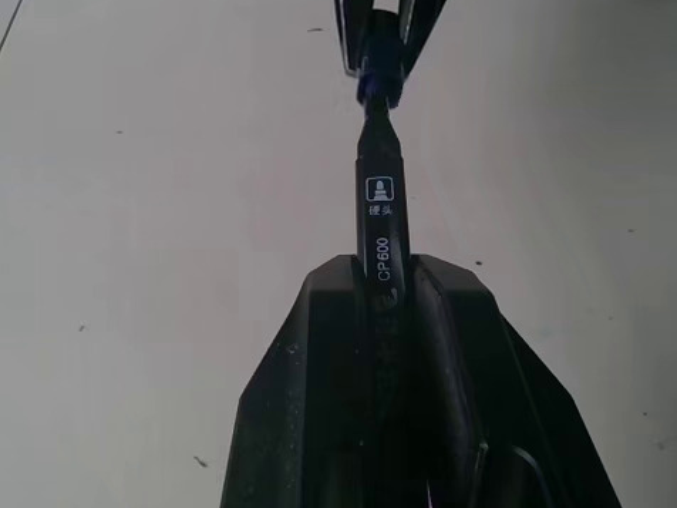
Tell me which of the surface at (x=154, y=249) and the surface at (x=386, y=255) sits nearer to the lens.
Answer: The surface at (x=386, y=255).
Would the surface at (x=115, y=376) be more than 7 cm from the camera in this shot? Reply YES or NO.
Answer: YES.
Give me the range from the camera to the surface at (x=14, y=357). Roughly is fine.
Answer: ~18 cm.
